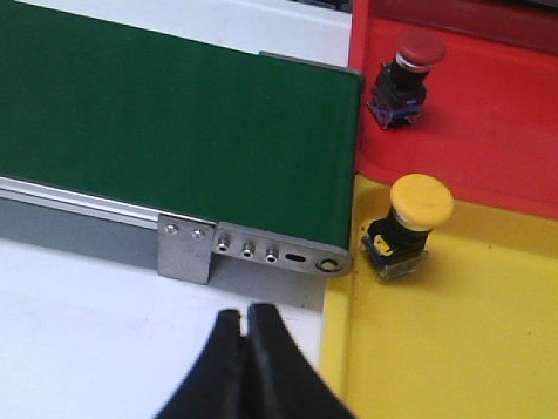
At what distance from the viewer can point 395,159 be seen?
1.534ft

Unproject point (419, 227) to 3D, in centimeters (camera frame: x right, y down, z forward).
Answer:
(8.2, 1.0, 34.7)

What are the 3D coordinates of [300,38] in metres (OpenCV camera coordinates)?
(0.020, -0.161, 0.540)

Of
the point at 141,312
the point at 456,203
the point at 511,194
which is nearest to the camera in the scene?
the point at 141,312

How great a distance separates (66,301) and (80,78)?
0.474 ft

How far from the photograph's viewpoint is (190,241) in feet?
1.110

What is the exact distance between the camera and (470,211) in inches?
16.46

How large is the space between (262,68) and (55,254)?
18.9 cm

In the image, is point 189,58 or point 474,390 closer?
point 474,390

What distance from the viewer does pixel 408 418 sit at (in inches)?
13.75

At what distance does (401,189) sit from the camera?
0.353 m

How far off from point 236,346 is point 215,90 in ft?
1.018

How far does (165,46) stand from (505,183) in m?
0.283

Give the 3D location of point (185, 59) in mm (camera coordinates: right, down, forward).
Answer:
(-65, -105, 399)

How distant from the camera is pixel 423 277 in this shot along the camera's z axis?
407 millimetres

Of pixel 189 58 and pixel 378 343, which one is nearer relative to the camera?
pixel 378 343

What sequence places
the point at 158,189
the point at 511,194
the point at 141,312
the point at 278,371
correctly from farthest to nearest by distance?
the point at 511,194 → the point at 141,312 → the point at 158,189 → the point at 278,371

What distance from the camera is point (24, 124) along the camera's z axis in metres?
0.342

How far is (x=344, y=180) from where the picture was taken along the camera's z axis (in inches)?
14.14

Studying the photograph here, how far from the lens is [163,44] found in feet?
1.323

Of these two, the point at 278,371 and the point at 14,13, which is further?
the point at 14,13

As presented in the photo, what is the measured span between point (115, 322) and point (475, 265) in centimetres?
25.0

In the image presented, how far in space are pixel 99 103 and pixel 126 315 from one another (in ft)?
0.442
